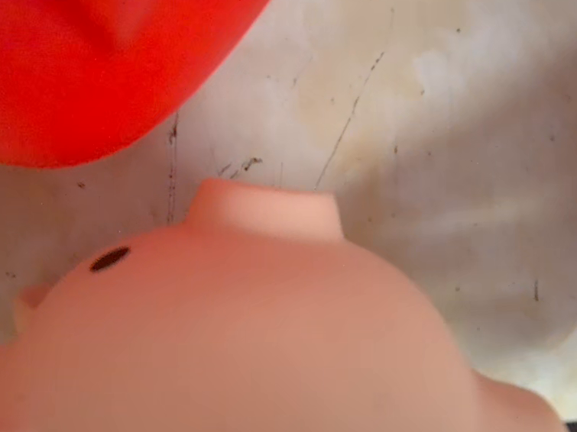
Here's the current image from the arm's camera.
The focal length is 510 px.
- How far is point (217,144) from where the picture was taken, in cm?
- 16 centimetres.
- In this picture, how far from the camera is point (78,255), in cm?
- 14 centimetres.
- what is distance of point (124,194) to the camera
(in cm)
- 15 centimetres.
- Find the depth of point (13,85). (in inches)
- 3 inches.
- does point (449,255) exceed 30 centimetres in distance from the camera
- No.
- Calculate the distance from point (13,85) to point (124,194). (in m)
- 0.08 metres.
